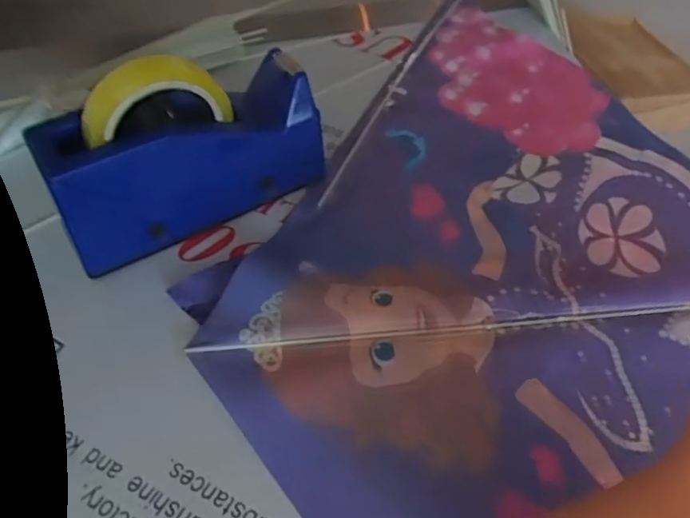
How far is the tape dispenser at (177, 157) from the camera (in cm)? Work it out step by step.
Endpoints: (54, 202), (312, 92)
Real size ≈ 20.5 cm
Apparent size = √((312 - 54)² + (202 - 92)²) = 280 px
Focal length ≈ 610 px
Distance = focal length · real size / apparent size = 610 · 20.5 / 280 = 44.7 cm
